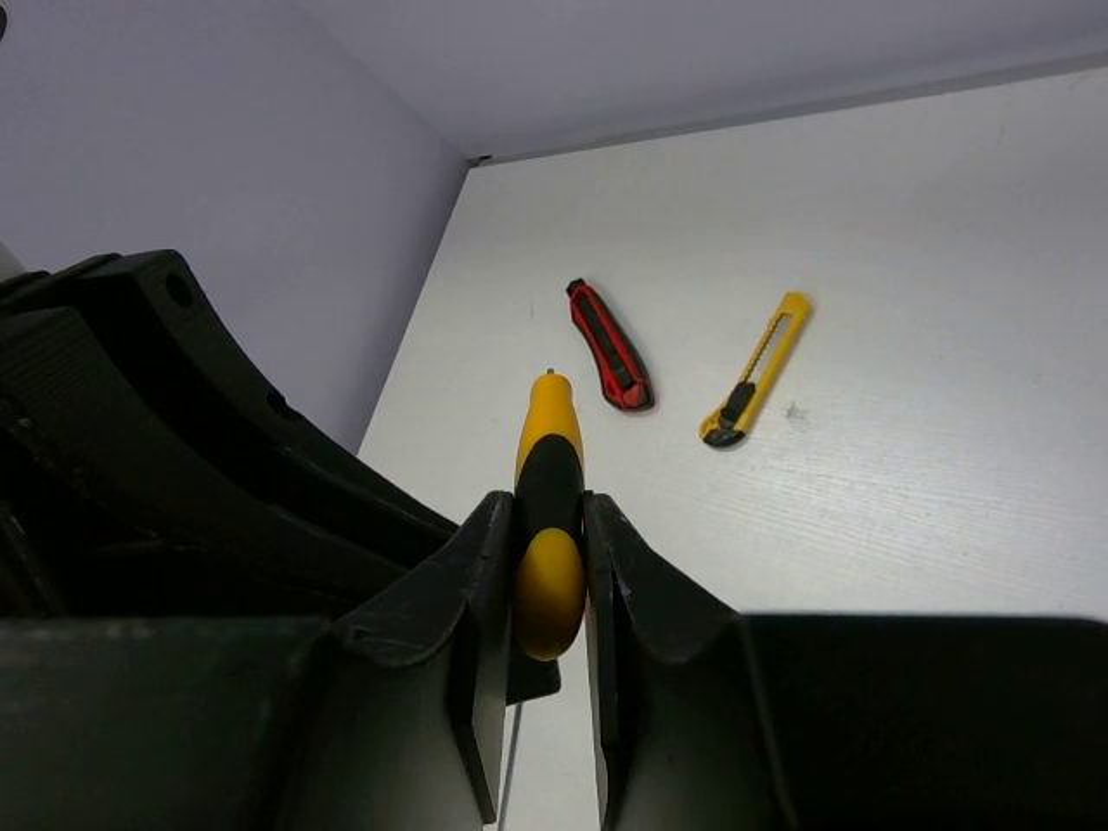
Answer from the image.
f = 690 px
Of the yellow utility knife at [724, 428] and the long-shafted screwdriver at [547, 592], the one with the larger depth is the yellow utility knife.
